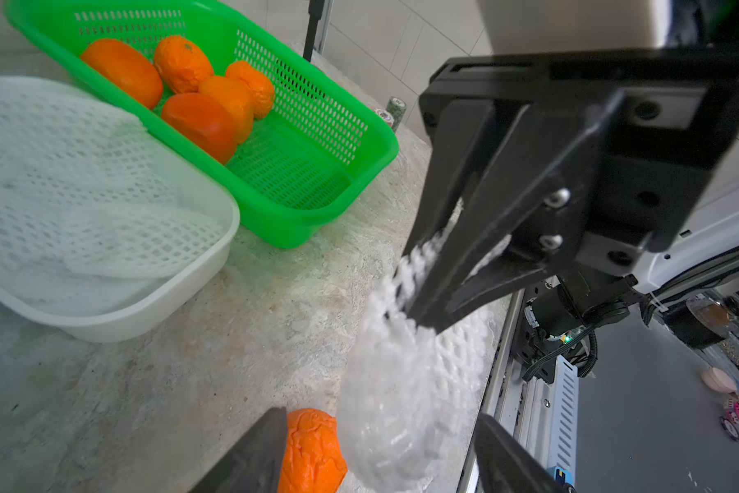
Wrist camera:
How far do I need to slide sideways to line up with the orange located at 113,58 in inches?
left: 11.6
how far till the fingertips are even with the orange located at 113,58
Report lengths in inches.
11.8
